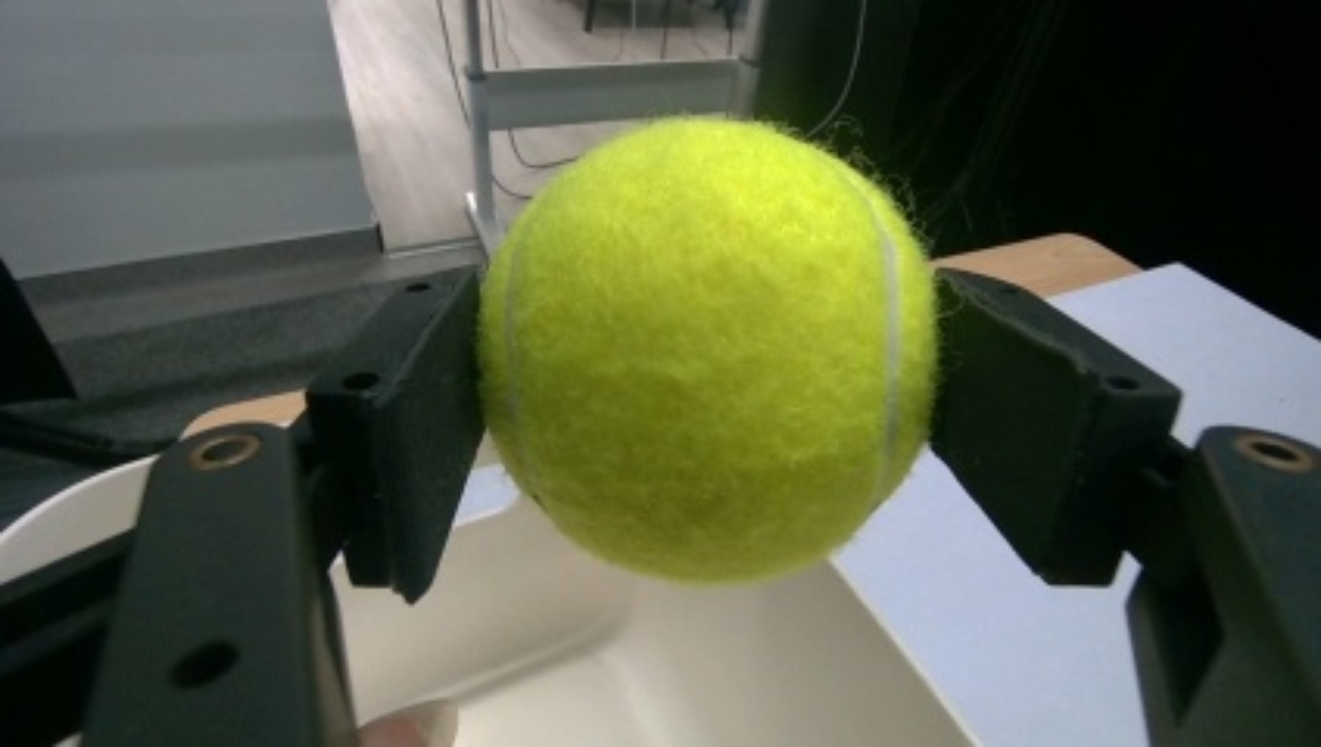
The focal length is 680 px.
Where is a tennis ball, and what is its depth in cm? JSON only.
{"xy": [708, 340], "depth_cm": 8.0}
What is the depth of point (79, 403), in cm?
121.0
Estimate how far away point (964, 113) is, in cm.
157.3
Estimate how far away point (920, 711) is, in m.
0.145
